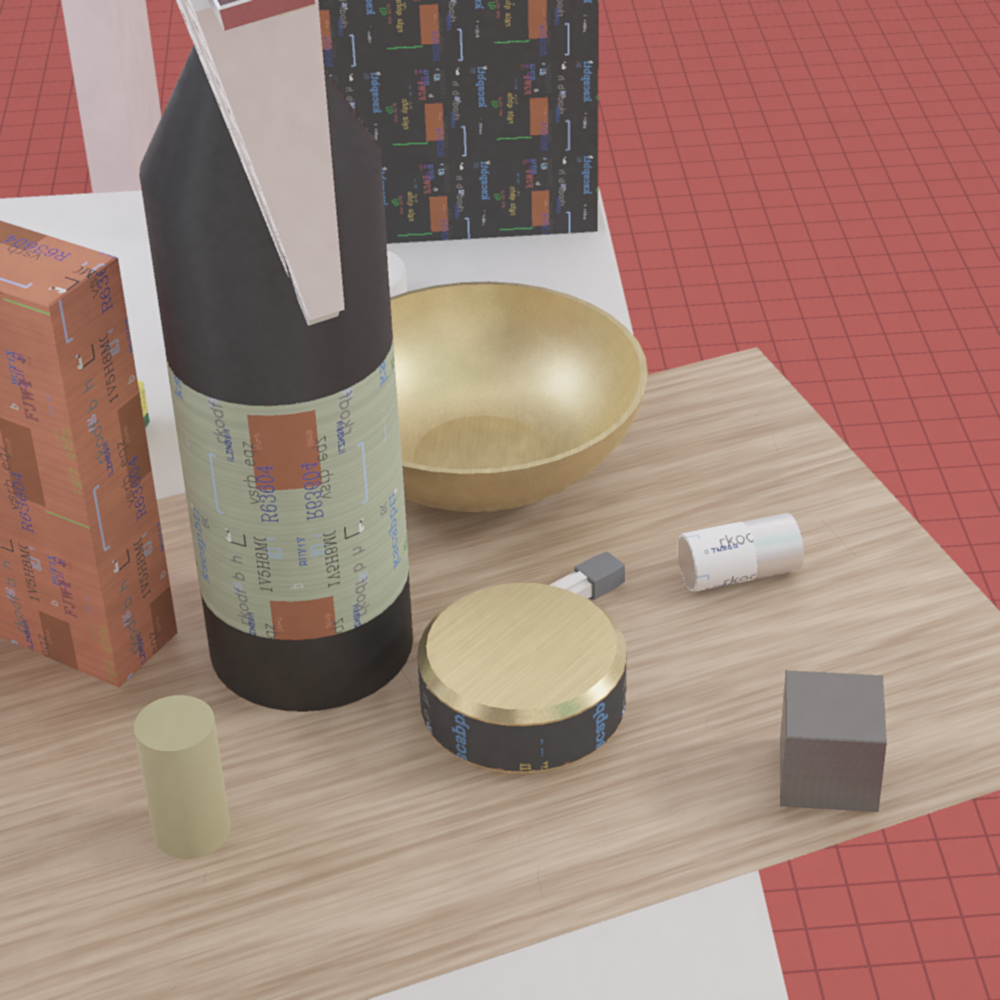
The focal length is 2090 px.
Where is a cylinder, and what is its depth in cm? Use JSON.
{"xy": [182, 776], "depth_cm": 77.9}
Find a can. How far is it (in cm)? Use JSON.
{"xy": [522, 677], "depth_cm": 83.1}
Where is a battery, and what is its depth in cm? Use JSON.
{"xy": [740, 552], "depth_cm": 91.1}
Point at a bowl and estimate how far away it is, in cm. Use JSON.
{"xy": [508, 392], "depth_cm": 103.5}
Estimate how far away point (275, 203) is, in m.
0.511
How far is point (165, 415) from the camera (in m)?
1.042
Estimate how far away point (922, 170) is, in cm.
271.3
